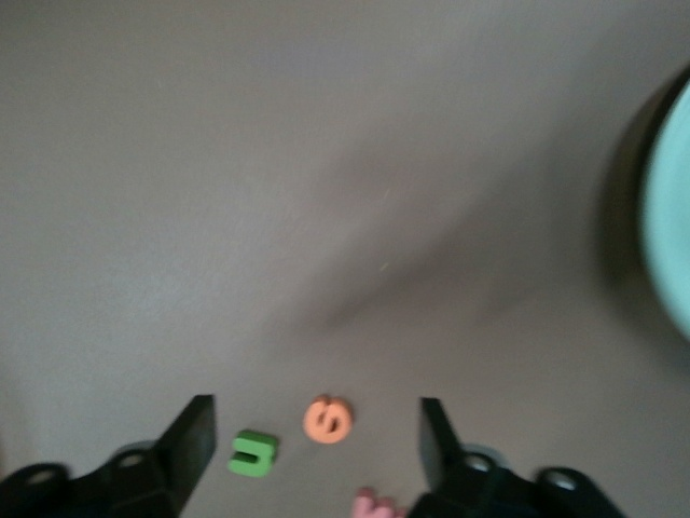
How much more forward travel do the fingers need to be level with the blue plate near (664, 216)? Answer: 5.0 centimetres
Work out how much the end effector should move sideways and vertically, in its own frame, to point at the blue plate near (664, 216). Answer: right by 17.0 centimetres, up by 7.6 centimetres
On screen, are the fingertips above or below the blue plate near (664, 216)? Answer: below
